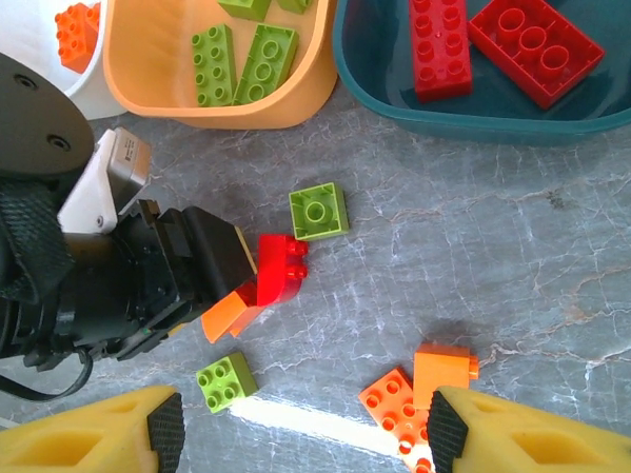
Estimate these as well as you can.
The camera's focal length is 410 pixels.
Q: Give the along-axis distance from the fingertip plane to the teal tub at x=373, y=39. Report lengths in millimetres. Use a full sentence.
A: Measured along the approach axis, the fingertips are short of the teal tub at x=373, y=39 by 218 mm.
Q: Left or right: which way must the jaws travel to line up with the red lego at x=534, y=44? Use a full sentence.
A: From the hand's current position, the red lego at x=534, y=44 is to the right.
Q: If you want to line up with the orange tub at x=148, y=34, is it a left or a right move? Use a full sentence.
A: To reach the orange tub at x=148, y=34, the hand has to go left.
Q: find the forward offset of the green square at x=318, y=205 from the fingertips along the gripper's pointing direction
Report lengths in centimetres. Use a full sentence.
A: The green square at x=318, y=205 lies ahead of the gripper tips, along the gripper axis, by 18 cm.
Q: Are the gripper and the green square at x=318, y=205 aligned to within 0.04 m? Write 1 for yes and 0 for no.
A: 1
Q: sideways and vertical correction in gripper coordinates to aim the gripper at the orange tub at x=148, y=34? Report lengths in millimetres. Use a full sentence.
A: The in-plane displacement from the gripper axis to the orange tub at x=148, y=34 amounts to 117 mm to the left and 84 mm up.
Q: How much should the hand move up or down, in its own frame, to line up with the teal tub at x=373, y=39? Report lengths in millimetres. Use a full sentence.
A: In the gripper's frame, the vertical correction needed to align with the teal tub at x=373, y=39 is 79 mm up.
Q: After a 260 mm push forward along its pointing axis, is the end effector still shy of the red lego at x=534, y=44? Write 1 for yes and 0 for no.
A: 0
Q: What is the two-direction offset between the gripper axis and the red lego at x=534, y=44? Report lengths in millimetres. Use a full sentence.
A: The in-plane displacement from the gripper axis to the red lego at x=534, y=44 amounts to 125 mm to the right and 76 mm up.
